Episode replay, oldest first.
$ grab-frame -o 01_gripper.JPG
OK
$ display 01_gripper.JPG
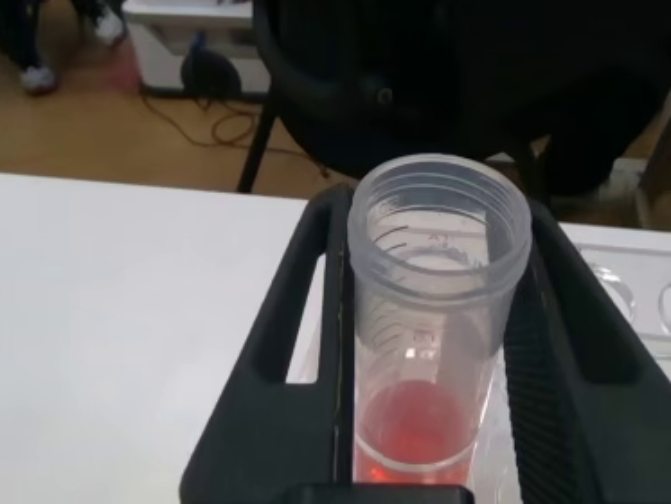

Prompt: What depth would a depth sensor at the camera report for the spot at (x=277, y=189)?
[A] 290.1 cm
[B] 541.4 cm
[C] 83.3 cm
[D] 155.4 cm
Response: D

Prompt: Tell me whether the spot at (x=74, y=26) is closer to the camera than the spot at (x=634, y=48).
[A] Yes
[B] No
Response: B

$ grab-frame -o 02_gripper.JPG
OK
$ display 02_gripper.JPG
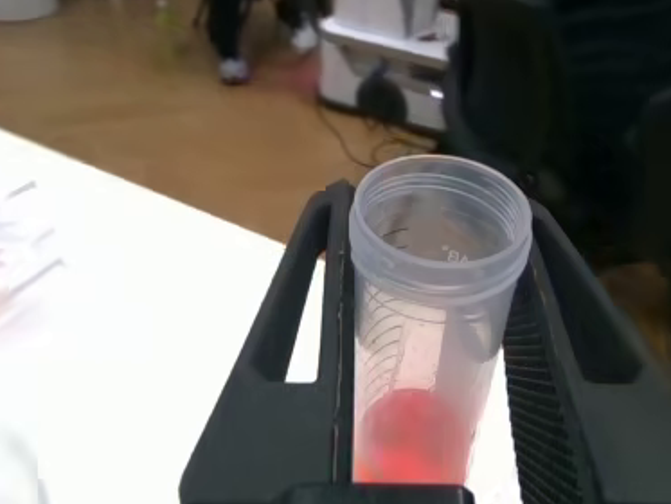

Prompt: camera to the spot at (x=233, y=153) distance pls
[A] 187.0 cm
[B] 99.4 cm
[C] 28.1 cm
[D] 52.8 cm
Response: A

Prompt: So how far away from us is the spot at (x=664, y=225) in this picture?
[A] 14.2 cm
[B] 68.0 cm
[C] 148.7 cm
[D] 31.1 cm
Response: B

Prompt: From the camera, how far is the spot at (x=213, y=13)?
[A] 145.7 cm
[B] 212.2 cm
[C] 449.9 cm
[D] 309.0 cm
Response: B

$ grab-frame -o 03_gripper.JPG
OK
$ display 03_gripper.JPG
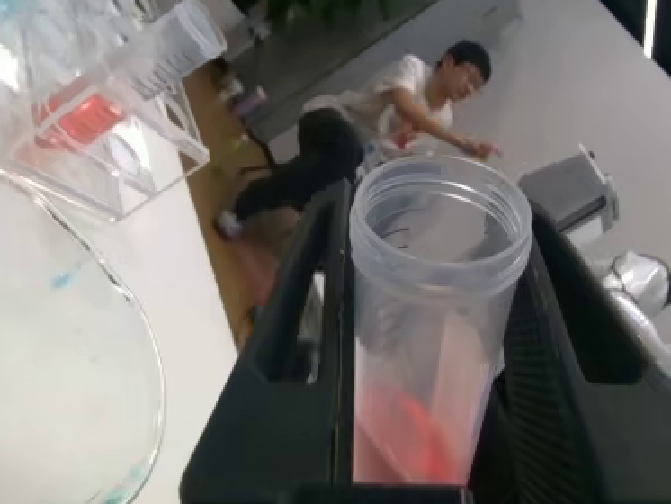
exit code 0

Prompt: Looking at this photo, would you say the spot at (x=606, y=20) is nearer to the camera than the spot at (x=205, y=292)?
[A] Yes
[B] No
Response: B

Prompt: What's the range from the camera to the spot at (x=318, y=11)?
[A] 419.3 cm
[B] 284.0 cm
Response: B

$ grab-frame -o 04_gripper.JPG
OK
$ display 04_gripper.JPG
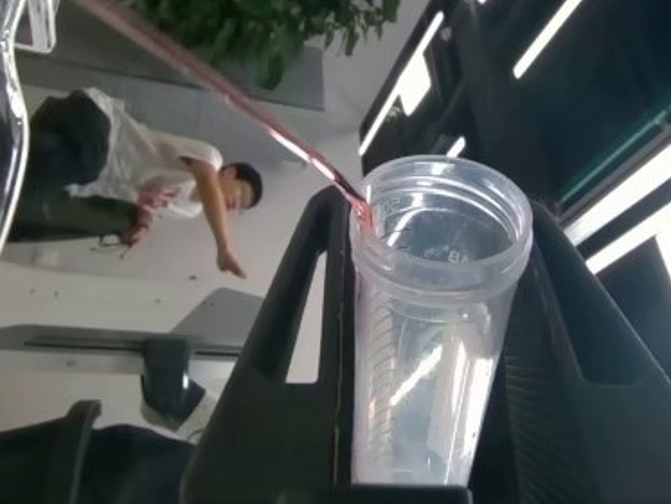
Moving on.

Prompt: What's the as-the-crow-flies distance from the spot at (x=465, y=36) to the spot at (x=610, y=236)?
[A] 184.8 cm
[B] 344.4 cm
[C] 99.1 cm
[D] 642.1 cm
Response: A

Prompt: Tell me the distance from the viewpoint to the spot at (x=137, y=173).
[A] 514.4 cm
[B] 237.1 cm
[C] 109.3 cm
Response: B

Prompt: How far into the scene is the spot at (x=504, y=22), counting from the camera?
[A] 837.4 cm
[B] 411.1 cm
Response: B

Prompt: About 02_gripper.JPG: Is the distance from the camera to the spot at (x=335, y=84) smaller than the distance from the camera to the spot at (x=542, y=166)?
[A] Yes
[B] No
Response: B

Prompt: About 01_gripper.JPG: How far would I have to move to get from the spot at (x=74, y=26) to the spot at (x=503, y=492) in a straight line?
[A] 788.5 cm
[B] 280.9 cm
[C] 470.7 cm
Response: B

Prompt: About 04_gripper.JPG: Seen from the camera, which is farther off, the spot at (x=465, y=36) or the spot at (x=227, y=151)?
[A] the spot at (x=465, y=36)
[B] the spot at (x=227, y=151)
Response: A

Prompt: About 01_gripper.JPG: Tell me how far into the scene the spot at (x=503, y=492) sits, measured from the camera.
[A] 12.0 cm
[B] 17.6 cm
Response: B

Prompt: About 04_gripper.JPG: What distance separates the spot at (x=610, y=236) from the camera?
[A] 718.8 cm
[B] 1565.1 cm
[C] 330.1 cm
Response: C

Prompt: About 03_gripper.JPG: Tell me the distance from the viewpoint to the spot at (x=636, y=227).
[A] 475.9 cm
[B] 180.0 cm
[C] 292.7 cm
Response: C

